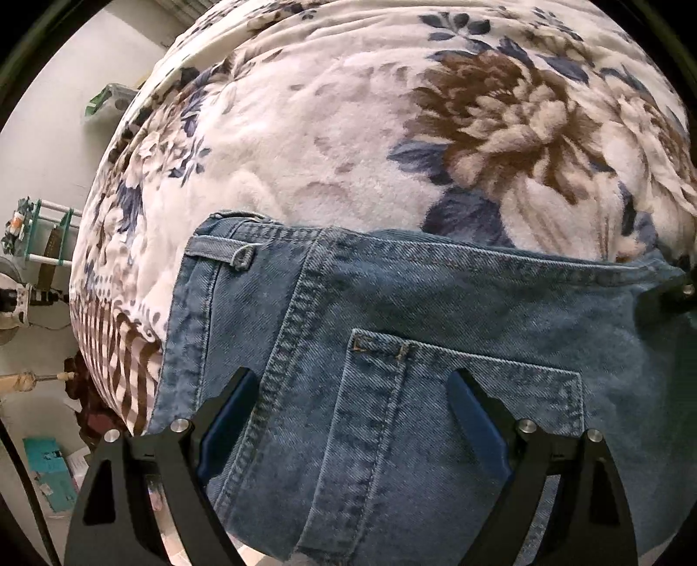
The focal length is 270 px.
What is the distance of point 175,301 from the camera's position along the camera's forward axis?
13.7cm

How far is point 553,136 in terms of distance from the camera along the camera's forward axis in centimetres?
11.2

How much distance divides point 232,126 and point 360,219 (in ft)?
0.542

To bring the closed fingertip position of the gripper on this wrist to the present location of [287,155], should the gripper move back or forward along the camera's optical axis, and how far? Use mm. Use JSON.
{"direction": "forward", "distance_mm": 36}

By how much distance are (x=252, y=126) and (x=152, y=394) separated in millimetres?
253

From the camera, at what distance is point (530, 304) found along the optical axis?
0.304ft

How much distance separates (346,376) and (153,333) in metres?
0.184

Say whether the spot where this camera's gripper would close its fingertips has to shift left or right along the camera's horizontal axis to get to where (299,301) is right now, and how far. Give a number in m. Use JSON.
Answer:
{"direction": "left", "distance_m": 0.022}

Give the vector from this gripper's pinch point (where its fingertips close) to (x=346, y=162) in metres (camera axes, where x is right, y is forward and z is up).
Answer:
(-0.003, 0.022, 0.118)

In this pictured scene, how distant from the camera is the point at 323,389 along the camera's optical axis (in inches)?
4.21

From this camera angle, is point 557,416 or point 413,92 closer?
point 557,416

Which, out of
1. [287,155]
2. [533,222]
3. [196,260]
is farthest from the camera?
[287,155]

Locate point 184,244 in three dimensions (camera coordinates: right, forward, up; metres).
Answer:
(-0.139, 0.187, 0.042)

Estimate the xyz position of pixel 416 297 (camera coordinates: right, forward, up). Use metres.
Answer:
(0.025, 0.102, -0.001)

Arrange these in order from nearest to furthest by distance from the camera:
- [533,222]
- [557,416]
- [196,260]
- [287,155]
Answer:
1. [557,416]
2. [533,222]
3. [196,260]
4. [287,155]

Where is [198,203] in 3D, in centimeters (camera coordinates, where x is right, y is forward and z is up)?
(-12.8, 18.8, 7.7)

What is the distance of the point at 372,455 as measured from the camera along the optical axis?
98 millimetres

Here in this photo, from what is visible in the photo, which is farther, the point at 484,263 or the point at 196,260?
the point at 196,260

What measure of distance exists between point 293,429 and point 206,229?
125 millimetres

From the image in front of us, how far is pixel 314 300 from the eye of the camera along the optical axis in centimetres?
11.3

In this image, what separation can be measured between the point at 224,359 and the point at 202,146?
0.211m

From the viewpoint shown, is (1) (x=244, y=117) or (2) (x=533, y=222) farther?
(1) (x=244, y=117)

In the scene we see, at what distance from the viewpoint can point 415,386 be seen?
0.327 ft

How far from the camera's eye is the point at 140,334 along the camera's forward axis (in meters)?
0.186

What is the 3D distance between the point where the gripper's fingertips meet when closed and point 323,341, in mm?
28

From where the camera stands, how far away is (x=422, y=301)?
4.00 inches

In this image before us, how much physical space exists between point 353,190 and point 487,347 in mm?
112
